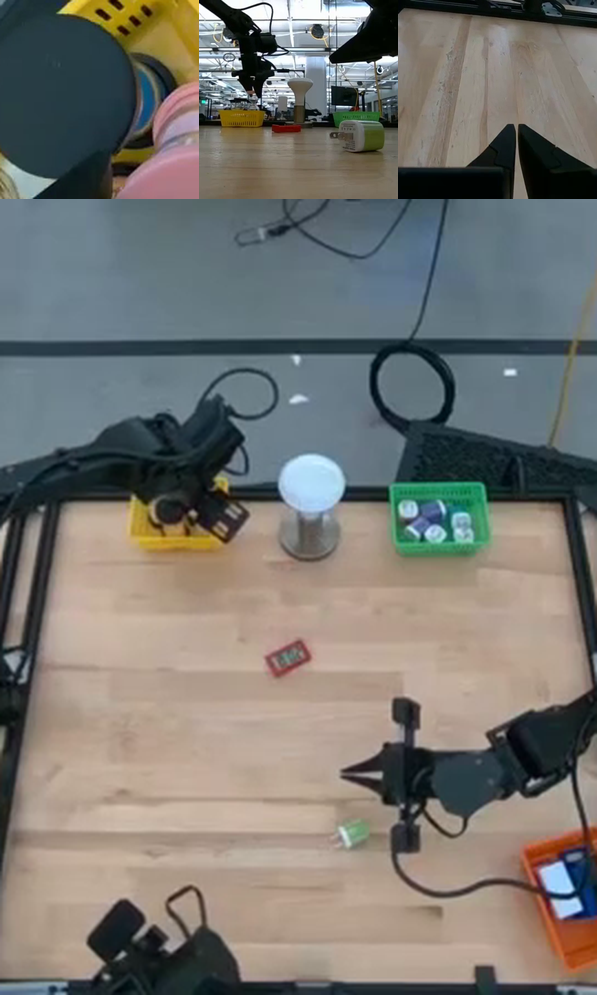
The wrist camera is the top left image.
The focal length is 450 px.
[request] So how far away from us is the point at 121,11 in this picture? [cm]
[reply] 19.1 centimetres
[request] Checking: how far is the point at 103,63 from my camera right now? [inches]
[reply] 4.6 inches
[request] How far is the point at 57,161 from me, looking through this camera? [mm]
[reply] 120 millimetres
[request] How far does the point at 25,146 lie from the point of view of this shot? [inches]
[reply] 4.8 inches
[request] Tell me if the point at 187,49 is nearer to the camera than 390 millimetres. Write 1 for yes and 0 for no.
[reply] 1
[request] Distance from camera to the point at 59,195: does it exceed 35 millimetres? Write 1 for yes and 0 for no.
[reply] 1
